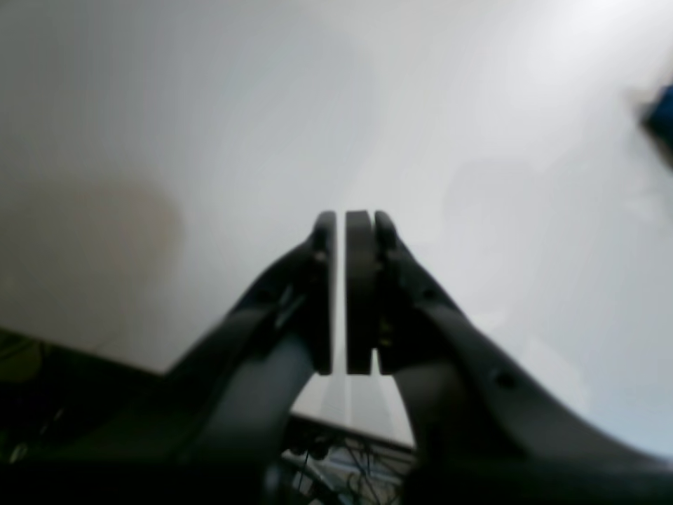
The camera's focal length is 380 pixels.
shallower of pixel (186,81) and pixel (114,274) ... pixel (114,274)
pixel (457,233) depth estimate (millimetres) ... 189
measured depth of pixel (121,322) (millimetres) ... 168
